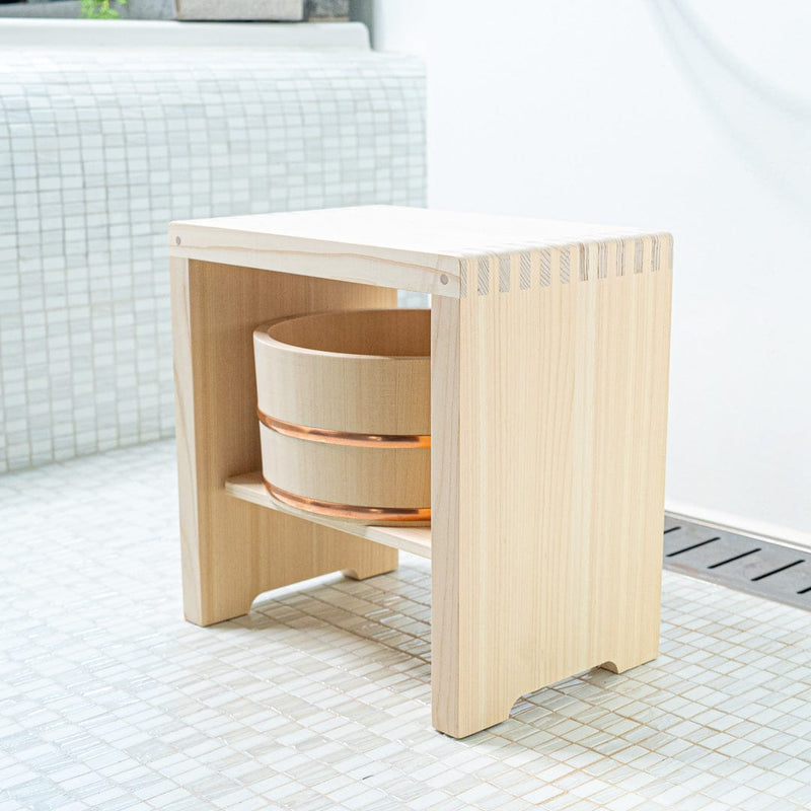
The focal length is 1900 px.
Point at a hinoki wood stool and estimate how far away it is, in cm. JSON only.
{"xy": [490, 430], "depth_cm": 145.1}
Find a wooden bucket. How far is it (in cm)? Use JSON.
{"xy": [347, 413], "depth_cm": 153.7}
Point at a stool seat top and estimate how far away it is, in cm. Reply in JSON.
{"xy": [413, 246], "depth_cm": 145.3}
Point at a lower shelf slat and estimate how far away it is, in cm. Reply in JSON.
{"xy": [353, 528], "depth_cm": 157.6}
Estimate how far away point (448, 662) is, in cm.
147.3
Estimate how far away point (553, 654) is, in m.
1.540
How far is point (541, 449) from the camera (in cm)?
149.0
